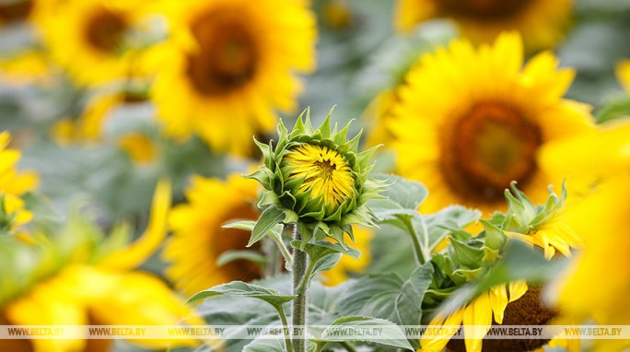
The real-world distance between the sunflower at (482,123) and the green leaf at (244,292) is approximately 55.9 centimetres.
Side to side, the width of the sunflower at (482,123) is about 19.9 centimetres.
